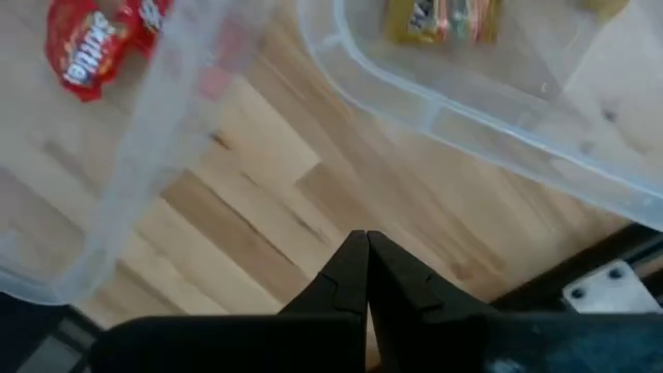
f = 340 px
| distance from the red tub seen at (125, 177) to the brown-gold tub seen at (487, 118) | 29.8 centimetres |
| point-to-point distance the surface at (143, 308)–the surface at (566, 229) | 40.6 centimetres |
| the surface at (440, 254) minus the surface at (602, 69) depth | 7.1 centimetres |
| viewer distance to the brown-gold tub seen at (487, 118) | 24.4 centimetres |
